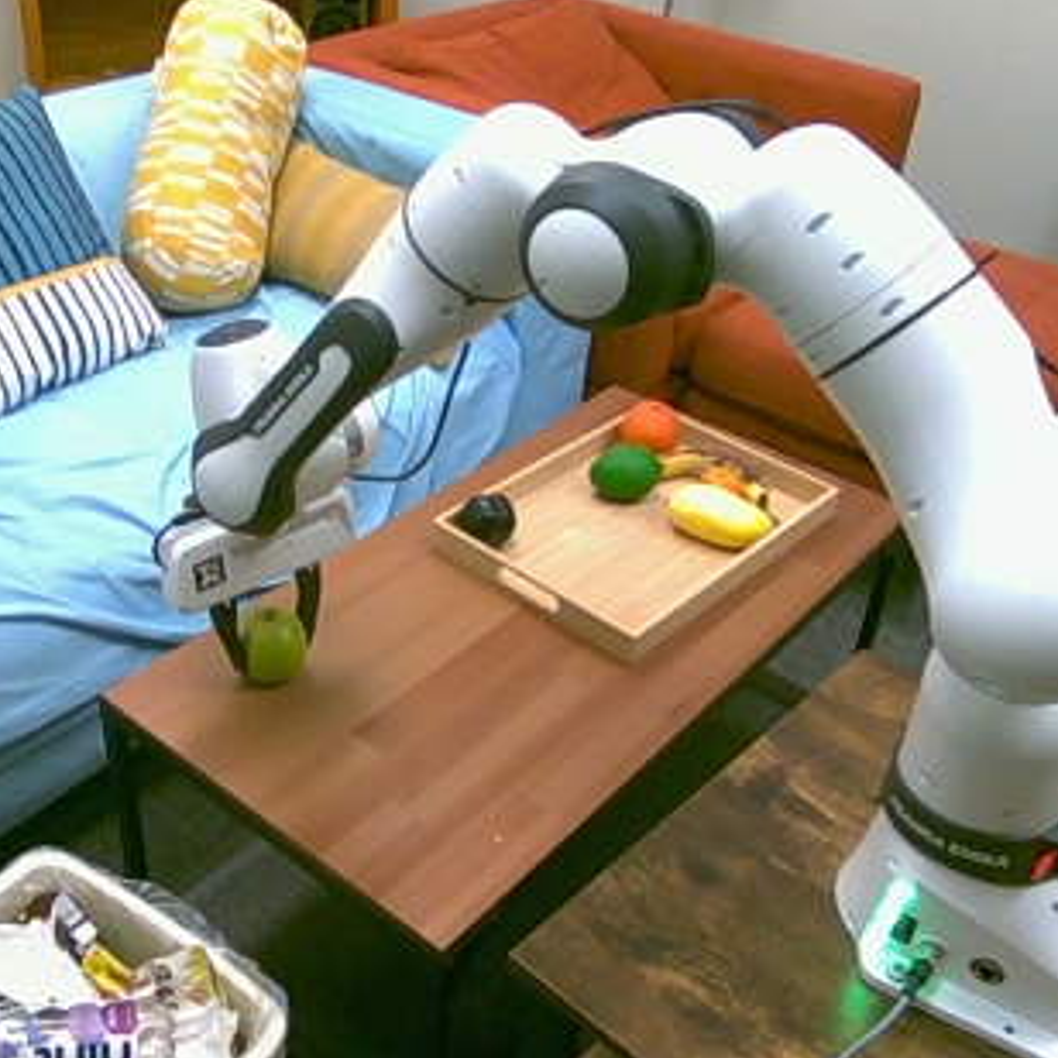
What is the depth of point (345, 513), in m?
1.32
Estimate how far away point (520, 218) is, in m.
0.92
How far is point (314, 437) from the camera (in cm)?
103.8
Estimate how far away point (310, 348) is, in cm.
100.8
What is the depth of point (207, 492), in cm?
110.4
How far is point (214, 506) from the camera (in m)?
1.11
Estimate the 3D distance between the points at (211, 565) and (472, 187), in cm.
47.9
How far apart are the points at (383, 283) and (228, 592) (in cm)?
40.5
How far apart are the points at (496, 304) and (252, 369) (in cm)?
26.9
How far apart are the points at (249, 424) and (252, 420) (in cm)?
0.5
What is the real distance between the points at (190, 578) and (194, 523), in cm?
5.0
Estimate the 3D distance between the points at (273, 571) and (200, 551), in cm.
8.6
